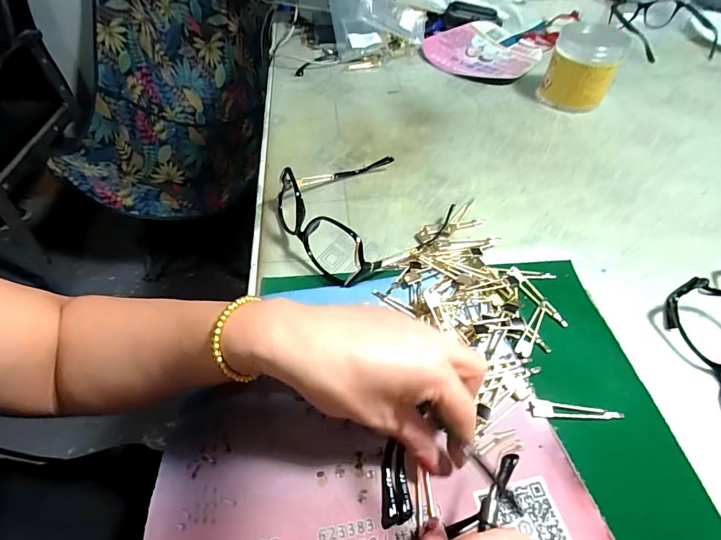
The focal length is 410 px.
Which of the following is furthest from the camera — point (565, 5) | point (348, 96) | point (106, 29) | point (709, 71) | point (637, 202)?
point (106, 29)

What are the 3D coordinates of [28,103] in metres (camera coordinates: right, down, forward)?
(-1.002, -0.503, 1.201)

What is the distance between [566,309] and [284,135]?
37.7 centimetres

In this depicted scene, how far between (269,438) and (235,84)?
46.34 inches

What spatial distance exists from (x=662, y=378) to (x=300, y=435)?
28.1 centimetres

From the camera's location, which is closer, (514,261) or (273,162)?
(514,261)

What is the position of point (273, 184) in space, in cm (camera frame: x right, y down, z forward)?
(-9.7, -9.5, 45.1)

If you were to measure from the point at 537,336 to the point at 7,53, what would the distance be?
152.5cm

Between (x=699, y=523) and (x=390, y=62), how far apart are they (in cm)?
64.9

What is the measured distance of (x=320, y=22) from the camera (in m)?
0.661

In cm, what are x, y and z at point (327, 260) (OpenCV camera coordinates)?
(-3.2, -1.0, 39.0)

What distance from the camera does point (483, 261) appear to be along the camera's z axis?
390mm

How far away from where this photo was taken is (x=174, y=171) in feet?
3.885

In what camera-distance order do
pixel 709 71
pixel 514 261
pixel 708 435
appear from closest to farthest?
1. pixel 708 435
2. pixel 514 261
3. pixel 709 71

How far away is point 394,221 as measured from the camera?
0.423m

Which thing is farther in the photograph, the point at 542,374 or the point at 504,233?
the point at 504,233

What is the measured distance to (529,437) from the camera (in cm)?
28.8

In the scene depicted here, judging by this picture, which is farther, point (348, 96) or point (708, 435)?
point (348, 96)

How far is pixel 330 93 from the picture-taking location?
57.9 centimetres

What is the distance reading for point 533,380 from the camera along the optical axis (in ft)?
1.027

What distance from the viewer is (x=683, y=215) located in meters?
0.445

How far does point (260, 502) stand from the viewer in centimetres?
25.3

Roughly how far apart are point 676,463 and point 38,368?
43.5 cm
